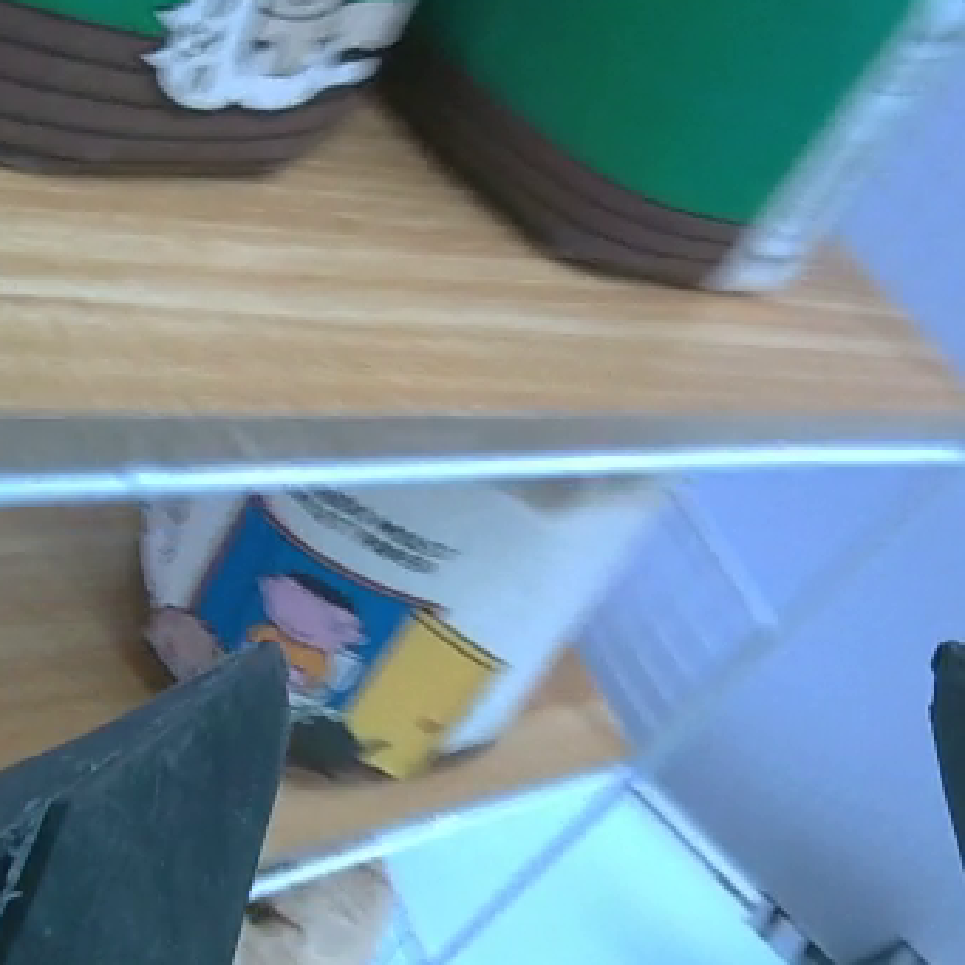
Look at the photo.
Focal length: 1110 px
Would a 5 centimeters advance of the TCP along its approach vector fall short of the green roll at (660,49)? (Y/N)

Y

